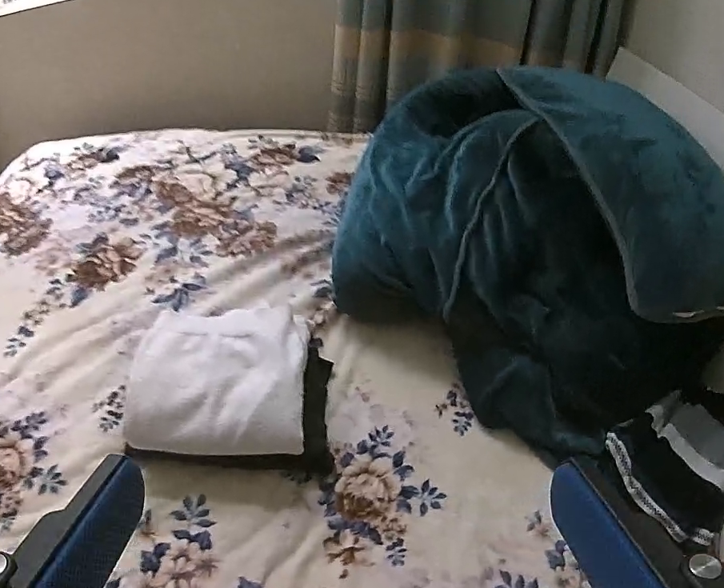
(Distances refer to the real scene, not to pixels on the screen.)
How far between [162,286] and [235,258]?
0.593 feet

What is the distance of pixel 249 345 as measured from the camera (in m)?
0.829

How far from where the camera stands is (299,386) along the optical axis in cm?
79.3

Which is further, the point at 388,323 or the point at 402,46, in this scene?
the point at 402,46

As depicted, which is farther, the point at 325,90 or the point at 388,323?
the point at 325,90

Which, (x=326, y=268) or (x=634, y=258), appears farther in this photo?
(x=326, y=268)

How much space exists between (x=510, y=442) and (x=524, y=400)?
8.4 cm

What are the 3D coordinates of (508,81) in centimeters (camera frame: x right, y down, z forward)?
(35.7, -52.2, 106.6)

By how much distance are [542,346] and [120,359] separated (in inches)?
31.70

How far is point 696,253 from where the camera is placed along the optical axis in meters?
0.727

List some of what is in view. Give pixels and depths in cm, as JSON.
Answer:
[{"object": "dark striped garment", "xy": [690, 466], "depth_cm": 70.3}, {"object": "white garment", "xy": [218, 386], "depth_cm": 75.2}]

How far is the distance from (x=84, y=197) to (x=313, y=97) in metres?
0.880

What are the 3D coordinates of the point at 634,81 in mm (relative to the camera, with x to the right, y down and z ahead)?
(896, -710, 1301)

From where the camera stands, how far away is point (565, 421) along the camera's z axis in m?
0.835

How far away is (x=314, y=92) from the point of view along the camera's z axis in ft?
5.441

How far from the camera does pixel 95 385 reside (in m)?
0.808

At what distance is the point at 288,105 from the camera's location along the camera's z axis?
1.677 metres

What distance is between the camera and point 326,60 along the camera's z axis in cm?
158.6
